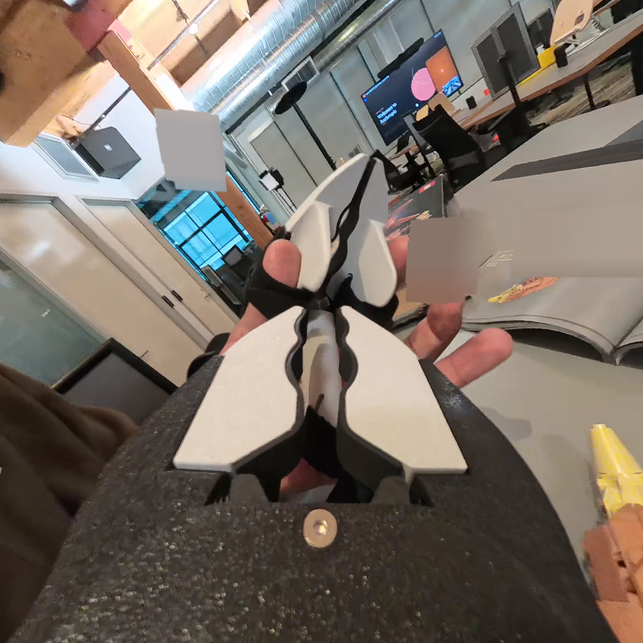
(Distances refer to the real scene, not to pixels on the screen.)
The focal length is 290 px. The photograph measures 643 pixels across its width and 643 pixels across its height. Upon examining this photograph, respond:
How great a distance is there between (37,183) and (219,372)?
151.57 inches

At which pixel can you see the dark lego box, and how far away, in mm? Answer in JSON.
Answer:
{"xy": [418, 204], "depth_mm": 485}

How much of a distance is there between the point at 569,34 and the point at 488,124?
0.618 m

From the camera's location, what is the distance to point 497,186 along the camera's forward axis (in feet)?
1.779

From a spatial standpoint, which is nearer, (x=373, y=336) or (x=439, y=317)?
(x=373, y=336)

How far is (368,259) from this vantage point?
0.525 ft

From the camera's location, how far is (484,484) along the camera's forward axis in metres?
0.060

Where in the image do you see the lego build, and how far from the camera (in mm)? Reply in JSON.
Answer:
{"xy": [615, 504], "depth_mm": 104}

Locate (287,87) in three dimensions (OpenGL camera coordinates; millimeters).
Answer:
(-548, 3897, -4899)

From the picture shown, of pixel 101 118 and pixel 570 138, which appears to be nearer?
pixel 570 138

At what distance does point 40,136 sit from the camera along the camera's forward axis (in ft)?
9.955

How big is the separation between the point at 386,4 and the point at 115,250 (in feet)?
19.433

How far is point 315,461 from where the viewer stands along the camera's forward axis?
0.132m

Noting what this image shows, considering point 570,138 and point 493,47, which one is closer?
point 570,138

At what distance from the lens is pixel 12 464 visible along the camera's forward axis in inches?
8.34

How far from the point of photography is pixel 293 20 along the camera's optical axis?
12.241 feet

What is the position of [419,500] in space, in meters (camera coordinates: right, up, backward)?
(0.021, -0.039, -0.061)

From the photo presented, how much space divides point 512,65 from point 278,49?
146.11 inches

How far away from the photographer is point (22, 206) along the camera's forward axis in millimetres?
2510

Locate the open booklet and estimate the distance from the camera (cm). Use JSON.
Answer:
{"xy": [556, 319], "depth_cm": 19.9}
